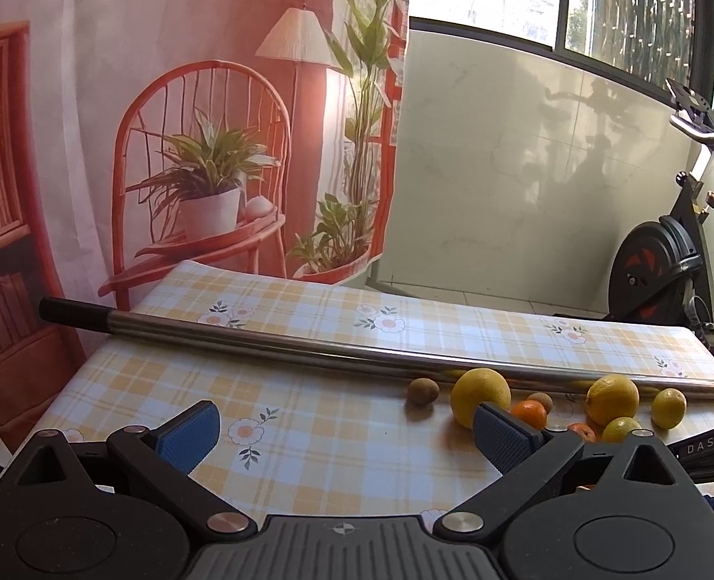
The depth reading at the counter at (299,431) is thirty-three centimetres.
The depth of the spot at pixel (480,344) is forty-seven centimetres.
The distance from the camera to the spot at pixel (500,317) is fifty-four centimetres.
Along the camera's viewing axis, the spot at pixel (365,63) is ninety-three centimetres out.
